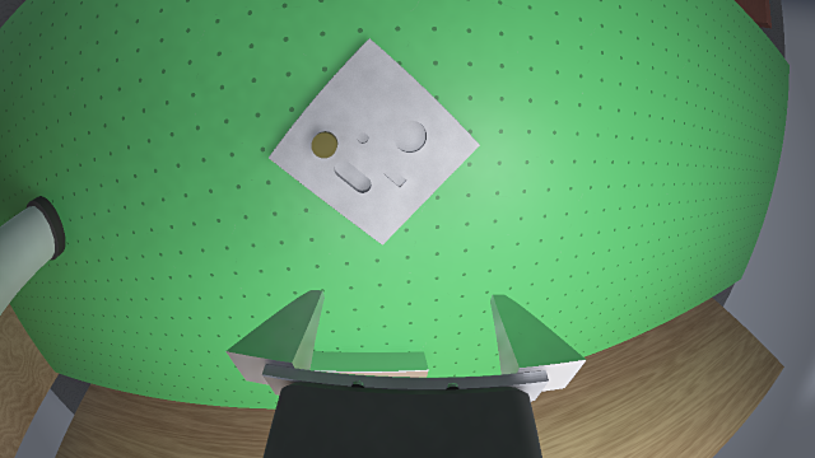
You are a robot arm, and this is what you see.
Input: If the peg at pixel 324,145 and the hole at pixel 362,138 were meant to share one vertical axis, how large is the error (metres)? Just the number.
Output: 0.03
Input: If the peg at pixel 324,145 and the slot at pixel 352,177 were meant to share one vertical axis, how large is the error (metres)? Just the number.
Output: 0.04
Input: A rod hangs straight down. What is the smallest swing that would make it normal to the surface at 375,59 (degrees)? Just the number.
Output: 0
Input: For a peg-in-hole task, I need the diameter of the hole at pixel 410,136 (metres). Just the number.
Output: 0.03
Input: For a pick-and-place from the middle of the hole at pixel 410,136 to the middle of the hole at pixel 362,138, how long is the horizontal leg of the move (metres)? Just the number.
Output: 0.04
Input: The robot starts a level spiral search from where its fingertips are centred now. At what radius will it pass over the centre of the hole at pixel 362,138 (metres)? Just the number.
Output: 0.06
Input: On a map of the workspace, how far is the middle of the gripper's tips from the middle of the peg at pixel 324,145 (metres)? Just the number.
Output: 0.07
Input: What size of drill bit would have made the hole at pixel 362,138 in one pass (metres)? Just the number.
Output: 0.01
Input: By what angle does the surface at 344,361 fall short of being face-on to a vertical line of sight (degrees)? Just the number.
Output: 90
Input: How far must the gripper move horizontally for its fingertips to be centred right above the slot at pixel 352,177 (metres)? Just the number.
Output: 0.04
